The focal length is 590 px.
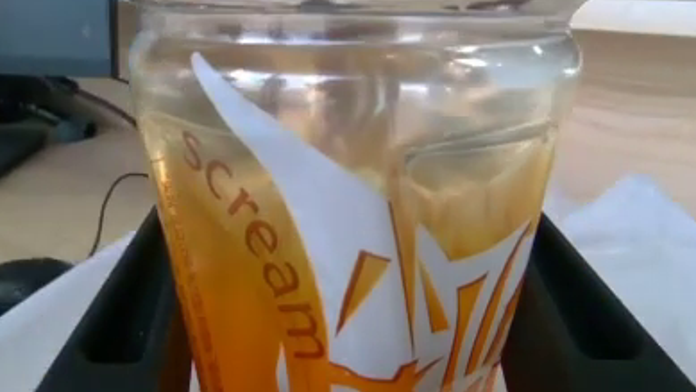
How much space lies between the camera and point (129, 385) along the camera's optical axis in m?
0.07

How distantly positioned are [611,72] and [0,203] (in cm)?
51.2

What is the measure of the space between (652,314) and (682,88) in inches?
12.14

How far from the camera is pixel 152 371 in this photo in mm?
74

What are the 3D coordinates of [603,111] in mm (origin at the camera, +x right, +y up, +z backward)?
(196, 65, -468)

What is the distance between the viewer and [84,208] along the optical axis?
0.49 meters

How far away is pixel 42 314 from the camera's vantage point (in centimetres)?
20.0

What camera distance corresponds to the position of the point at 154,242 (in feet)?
0.33

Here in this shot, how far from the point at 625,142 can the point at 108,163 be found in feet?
1.54

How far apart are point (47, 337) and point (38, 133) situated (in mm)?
478

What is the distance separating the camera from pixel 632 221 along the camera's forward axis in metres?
0.21

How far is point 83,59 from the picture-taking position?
46.2 centimetres

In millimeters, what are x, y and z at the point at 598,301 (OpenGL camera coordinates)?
(38, -16, -92)

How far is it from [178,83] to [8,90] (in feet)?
2.28

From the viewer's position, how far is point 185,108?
6.9 cm

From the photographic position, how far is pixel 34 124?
63.5 centimetres

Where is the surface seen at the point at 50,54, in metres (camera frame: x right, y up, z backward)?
(-0.245, 0.117, -0.462)
